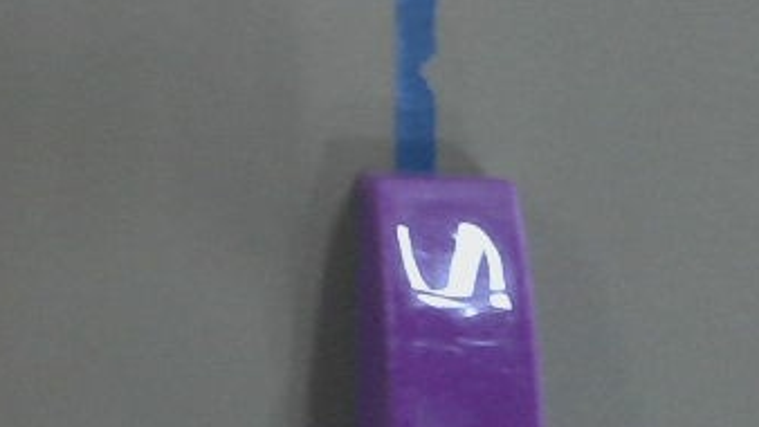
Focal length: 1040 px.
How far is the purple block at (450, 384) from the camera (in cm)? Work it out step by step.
Real span ≈ 3.6 cm
Endpoints: (362, 384), (537, 384)
Span in the image = 537 - 362 = 175 px
Distance = focal length * real span / span in the image = 1040 * 3.6 / 175 = 21.4 cm
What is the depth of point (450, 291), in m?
0.215
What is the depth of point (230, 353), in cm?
23.9
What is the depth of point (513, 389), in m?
0.210
